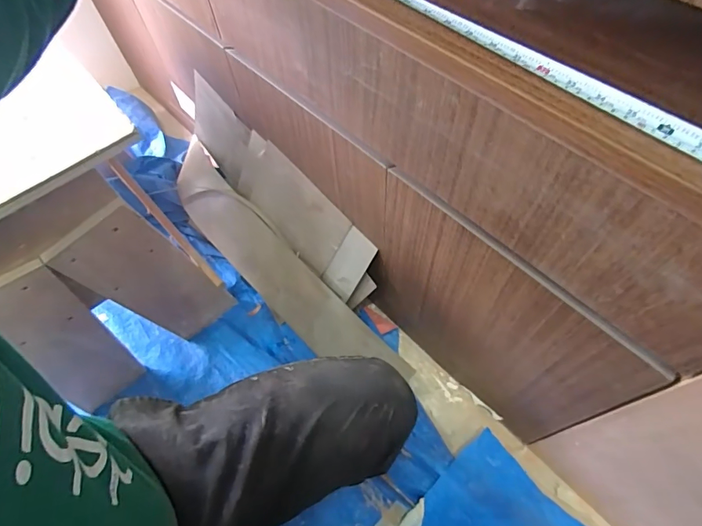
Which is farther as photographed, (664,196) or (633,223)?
(633,223)

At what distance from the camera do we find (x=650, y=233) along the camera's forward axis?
32.6 cm

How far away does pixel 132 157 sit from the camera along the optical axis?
118.1 centimetres

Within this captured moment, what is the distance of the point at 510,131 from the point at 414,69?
11.5cm

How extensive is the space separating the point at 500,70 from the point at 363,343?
58.8 centimetres

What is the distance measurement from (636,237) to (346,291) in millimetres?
579

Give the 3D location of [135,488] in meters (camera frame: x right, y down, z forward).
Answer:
(-0.196, 0.205, 0.383)

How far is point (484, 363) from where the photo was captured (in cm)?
73.3

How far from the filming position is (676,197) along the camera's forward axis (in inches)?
11.51

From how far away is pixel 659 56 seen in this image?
345 mm

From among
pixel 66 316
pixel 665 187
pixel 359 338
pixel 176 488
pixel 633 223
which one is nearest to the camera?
pixel 665 187

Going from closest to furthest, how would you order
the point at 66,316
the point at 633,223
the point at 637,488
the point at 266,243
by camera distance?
the point at 633,223, the point at 637,488, the point at 66,316, the point at 266,243

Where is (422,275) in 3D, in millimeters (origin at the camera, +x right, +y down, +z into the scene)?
(116, 20, 683)

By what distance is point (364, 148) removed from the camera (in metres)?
0.578

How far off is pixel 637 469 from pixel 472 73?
548mm

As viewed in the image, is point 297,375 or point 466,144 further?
point 297,375

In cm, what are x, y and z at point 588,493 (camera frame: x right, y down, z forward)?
(41.4, 40.2, 73.5)

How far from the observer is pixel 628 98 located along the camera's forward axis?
314 mm

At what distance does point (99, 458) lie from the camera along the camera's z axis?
13.35 inches

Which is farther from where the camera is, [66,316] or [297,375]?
[66,316]

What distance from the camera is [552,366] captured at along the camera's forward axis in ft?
1.818

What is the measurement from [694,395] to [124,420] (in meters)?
0.622

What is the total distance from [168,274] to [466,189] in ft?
1.897
